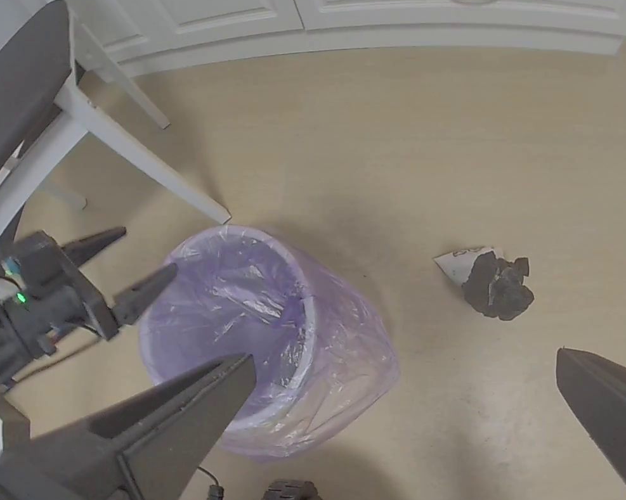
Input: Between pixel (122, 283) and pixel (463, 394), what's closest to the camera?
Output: pixel (463, 394)
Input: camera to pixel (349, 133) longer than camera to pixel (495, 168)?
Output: yes
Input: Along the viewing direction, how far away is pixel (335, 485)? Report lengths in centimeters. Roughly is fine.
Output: about 51 centimeters
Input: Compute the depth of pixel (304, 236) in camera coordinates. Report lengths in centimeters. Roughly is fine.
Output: about 64 centimeters
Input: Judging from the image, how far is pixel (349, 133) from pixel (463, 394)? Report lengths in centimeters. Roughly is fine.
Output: about 55 centimeters
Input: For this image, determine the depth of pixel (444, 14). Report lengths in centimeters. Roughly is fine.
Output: about 56 centimeters
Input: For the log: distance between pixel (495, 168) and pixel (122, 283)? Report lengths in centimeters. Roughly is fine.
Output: about 85 centimeters
